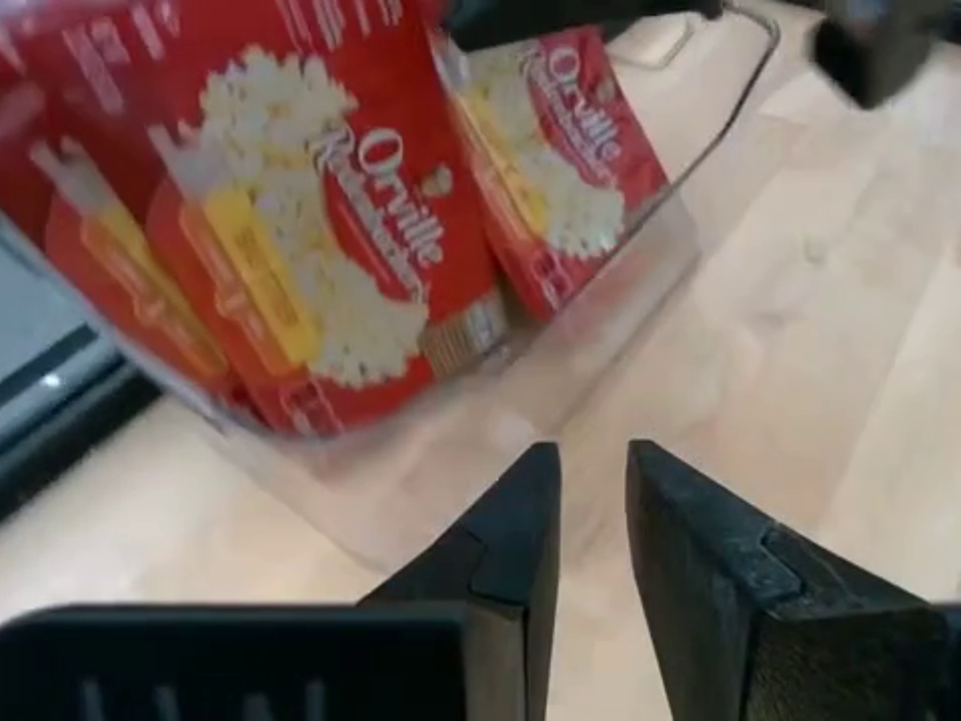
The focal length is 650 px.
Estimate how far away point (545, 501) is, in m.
0.082
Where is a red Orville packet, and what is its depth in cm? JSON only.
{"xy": [265, 103], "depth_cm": 19.0}
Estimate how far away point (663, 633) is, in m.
0.085
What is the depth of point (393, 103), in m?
0.217
